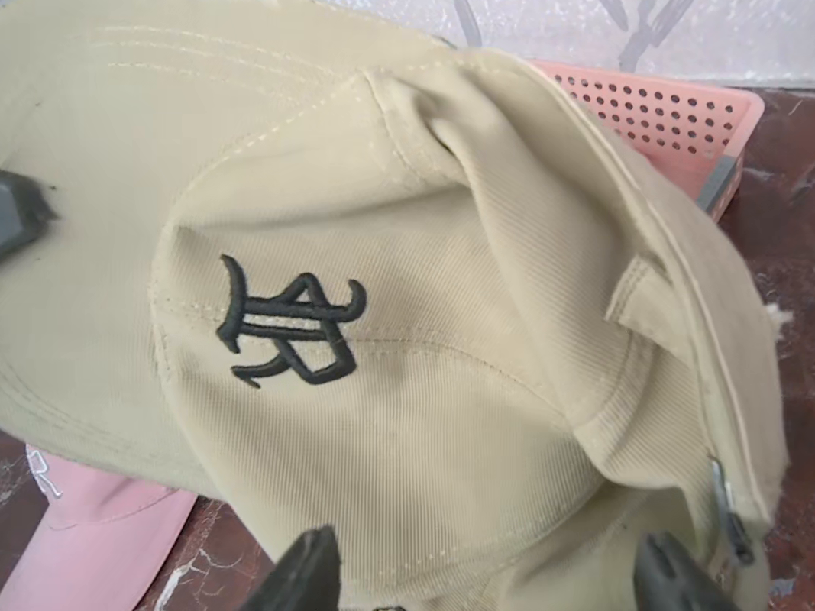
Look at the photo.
Taking max over x of the image's centre point and the pink basket near (685, 122), which would be picked, the object or the centre?
the object
Relative to the pink basket near (685, 122), is steering to the left a move away from or toward it?
away from
